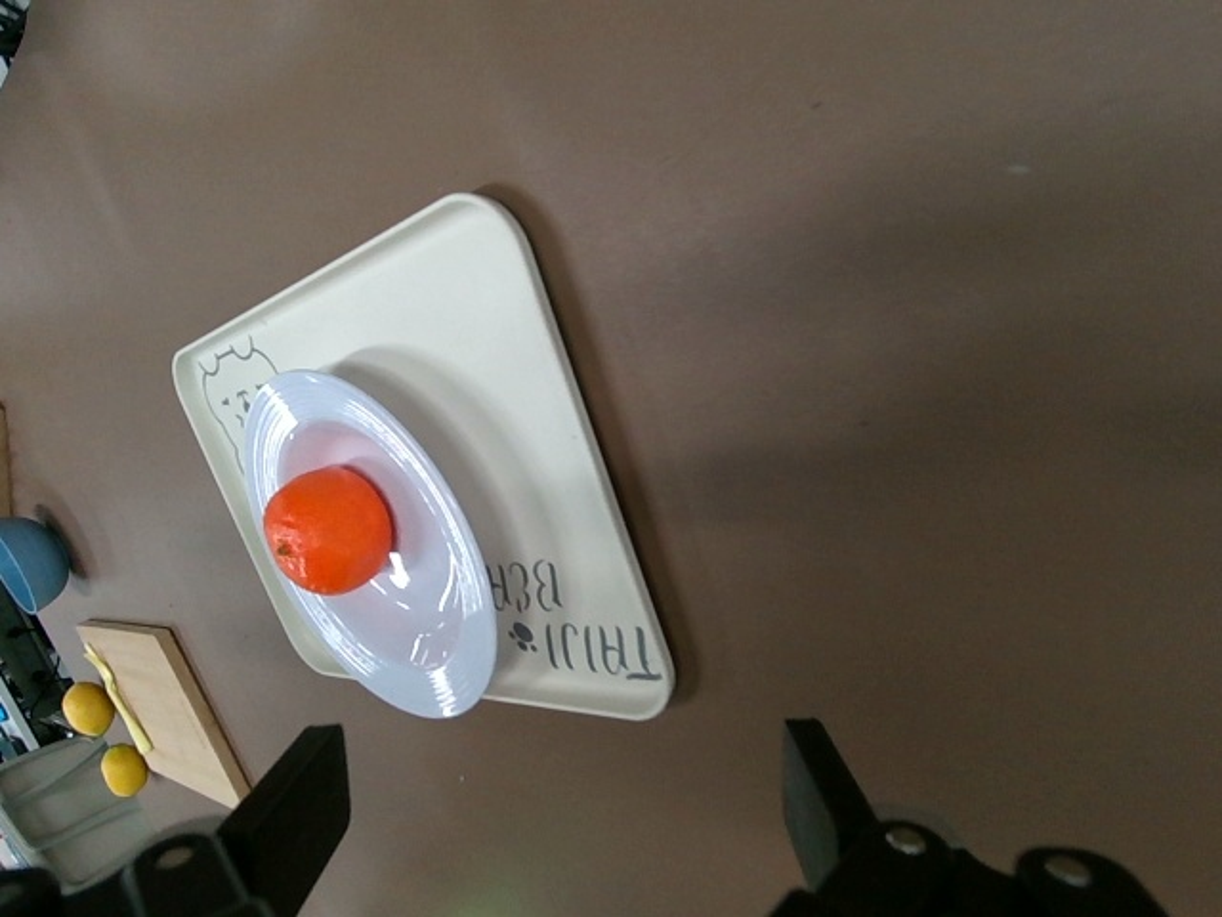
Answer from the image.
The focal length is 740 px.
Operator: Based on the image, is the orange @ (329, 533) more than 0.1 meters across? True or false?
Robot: false
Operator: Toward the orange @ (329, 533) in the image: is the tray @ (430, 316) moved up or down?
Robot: down
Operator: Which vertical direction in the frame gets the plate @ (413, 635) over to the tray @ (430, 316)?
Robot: up
